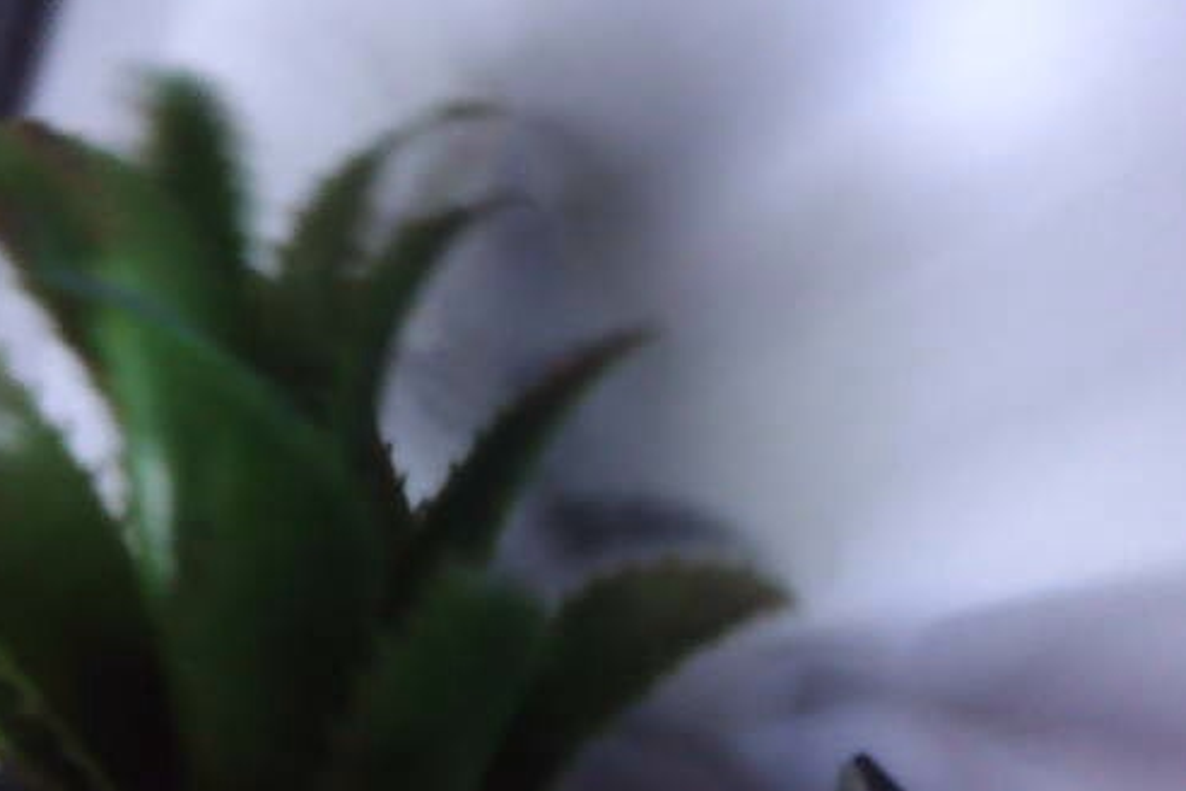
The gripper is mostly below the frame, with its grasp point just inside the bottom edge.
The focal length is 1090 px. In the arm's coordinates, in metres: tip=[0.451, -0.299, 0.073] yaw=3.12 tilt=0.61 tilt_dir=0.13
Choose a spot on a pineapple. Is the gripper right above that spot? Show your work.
Pineapple: at (261, 688)
Spot straight below the gripper: (656, 526)
Offset right in the image ~ -0.006 m
Offset up in the image ~ 0.018 m, after correcting for the viewing angle (in raw pixels, the point is below the landing spot)
Image right, in the arm's axes = (cos(yaw), sin(yaw)) = (cos(3.12), sin(3.12)) = (-1.000, 0.022)
Image up, in the arm's axes = (-sin(yaw), cos(yaw)) = (-0.022, -1.000)
Move = offset right * image right + offset up * image up = -0.006 * (-1.000, 0.022) + 0.018 * (-0.022, -1.000) = (0.006, -0.018) m
New position = tip + move = (0.451, -0.299) + (0.006, -0.018) = (0.457, -0.317) m
Distance to move = sqrt(0.006**2 + (-0.018)**2) = 0.019 m
Lined up (within 0.02 m)? 0.019 < 0.02, so yes
